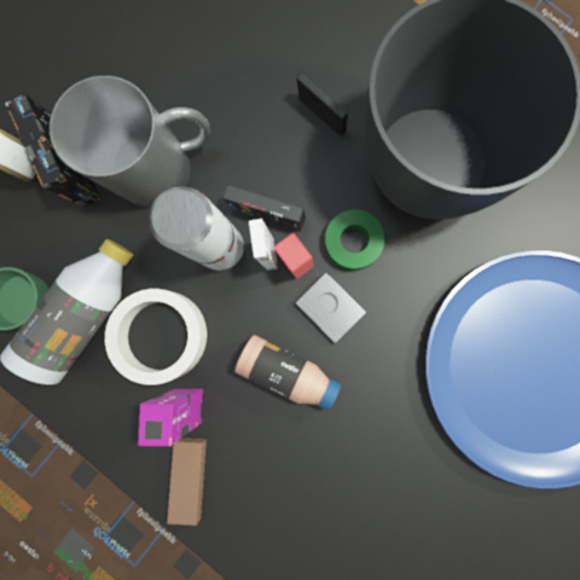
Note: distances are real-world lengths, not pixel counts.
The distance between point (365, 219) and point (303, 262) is 9.5 cm.
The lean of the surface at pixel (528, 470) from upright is 63 degrees.
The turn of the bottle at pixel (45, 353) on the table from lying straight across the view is 55 degrees.
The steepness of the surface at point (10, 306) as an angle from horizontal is 0 degrees.
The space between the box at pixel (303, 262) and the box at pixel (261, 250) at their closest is 0.5 cm.
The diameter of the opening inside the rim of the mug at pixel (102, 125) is 9.1 cm.
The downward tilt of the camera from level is 83 degrees.
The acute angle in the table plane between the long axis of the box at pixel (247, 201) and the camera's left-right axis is 18 degrees.
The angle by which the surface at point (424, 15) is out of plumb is 1 degree.
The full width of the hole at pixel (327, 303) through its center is 2.4 cm.
